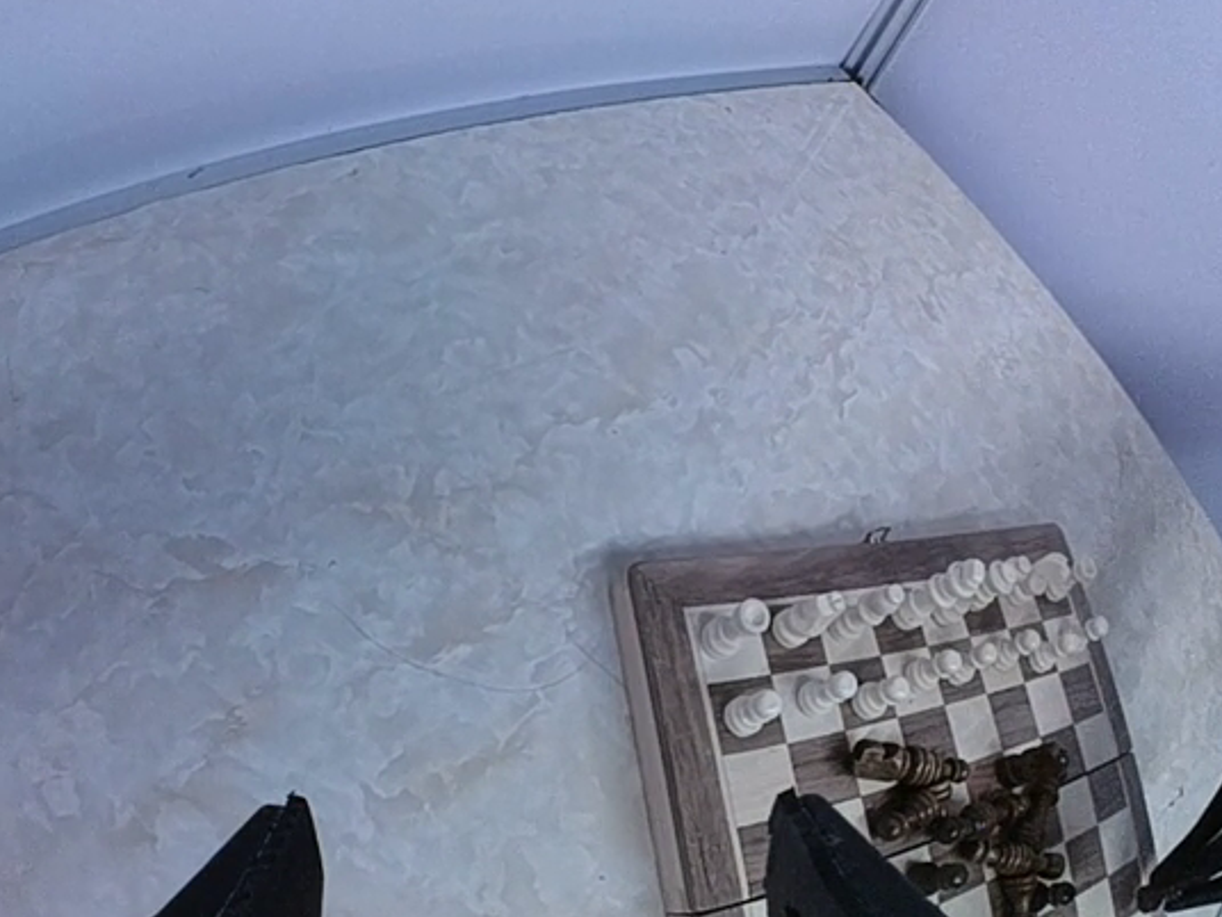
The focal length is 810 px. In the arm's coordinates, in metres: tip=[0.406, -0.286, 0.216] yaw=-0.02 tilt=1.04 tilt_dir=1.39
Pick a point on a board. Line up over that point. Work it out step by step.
Board: at (714, 783)
Where the gripper would land: (396, 881)
Gap right in the picture ≈ 0.117 m
Gap up in the picture ≈ 0.035 m
Picture right, in the arm's axes = (cos(yaw), sin(yaw)) = (cos(-0.02), sin(-0.02)) = (1.000, -0.020)
Picture up, in the arm's axes = (-sin(yaw), cos(yaw)) = (0.020, 1.000)
Move = gap right × picture right + gap up × picture up = 0.117 × (1.000, -0.020) + 0.035 × (0.020, 1.000) = (0.118, 0.033) m
Target = tip + move = (0.406, -0.286) + (0.118, 0.033) = (0.524, -0.253) m
Length of the move = √(0.118² + 0.033²) = 0.123 m
Lined up to begin with (within 0.02 m)? 0.123 ≥ 0.02, so no
